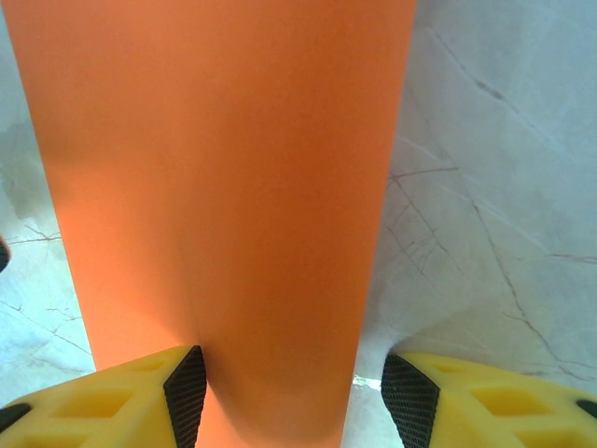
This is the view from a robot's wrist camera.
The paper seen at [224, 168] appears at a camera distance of 3.1 inches.
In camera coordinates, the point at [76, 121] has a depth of 3.3 inches.
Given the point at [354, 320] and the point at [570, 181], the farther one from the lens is the point at [354, 320].
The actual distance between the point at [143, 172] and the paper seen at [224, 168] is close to 0.8 inches.
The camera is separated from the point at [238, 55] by 2.7 inches.
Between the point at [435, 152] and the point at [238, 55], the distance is 1.6 inches.
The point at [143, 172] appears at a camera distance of 3.4 inches.
